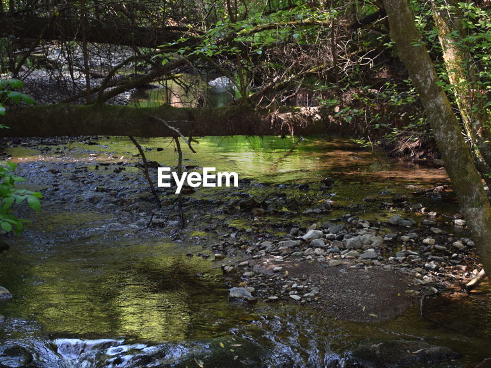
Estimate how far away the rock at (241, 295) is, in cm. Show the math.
Endpoints: (228, 294), (256, 299)
Real size ≈ 31.7 cm
Size in pixels = sqrt((256 - 228)^2 + (299 - 294)^2) = 28 px
Focal length ≈ 600 px
Depth = focal length * real size / size in pixels = 600 * 31.7 / 28 = 679.3 cm
